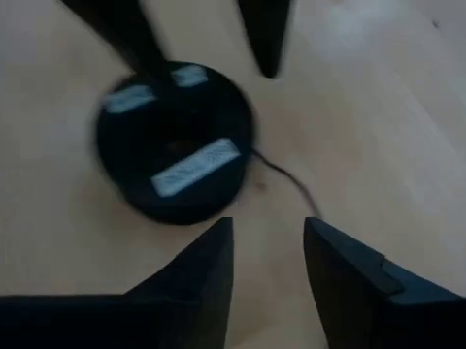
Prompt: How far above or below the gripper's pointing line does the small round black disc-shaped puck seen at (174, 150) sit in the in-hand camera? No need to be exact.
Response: up by 2cm

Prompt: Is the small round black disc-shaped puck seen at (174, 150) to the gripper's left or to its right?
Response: left

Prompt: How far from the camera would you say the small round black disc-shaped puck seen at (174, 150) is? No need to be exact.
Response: 14cm

